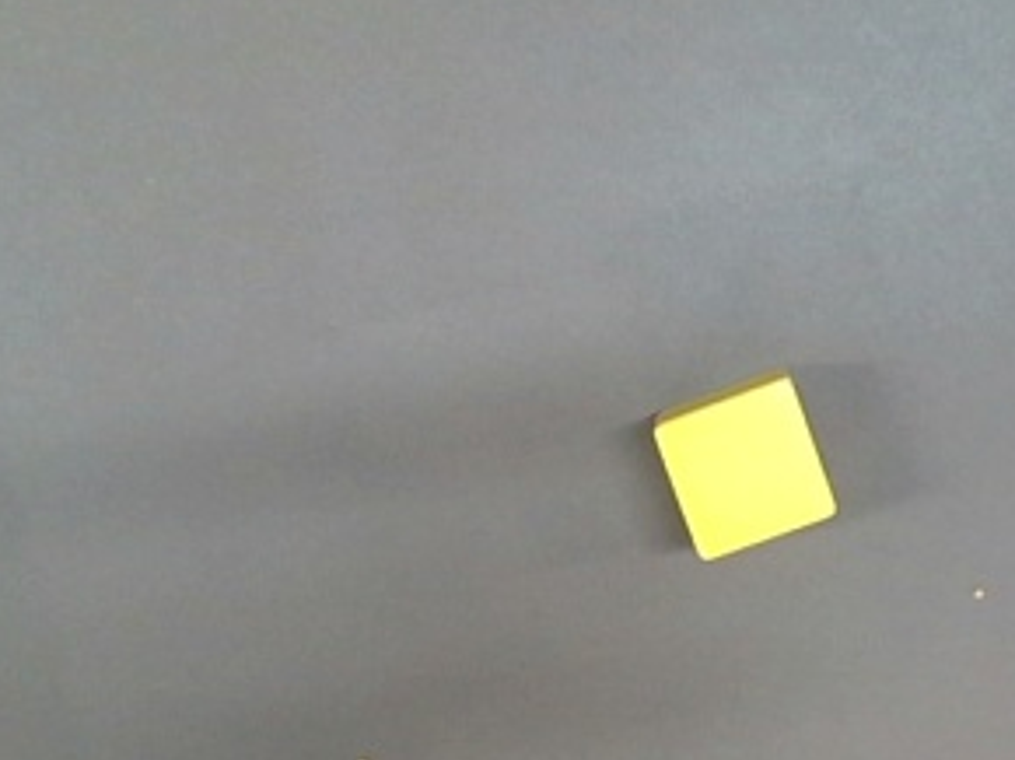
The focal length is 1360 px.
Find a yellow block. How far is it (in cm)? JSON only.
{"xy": [743, 464], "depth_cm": 45.2}
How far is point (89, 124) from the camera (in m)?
0.472
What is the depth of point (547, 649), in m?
0.515
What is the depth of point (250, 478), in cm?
50.1
